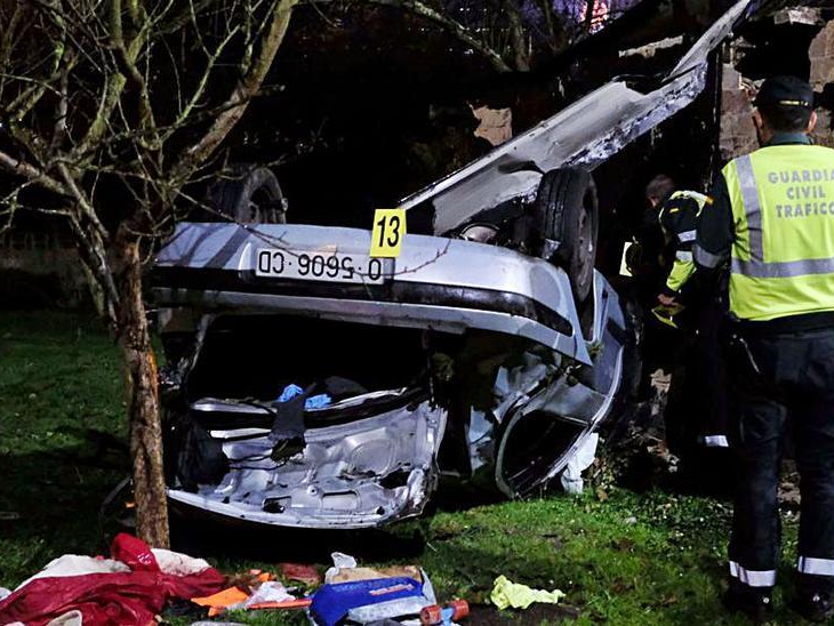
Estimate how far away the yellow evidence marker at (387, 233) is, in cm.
495.3
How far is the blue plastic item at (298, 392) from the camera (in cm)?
555.1
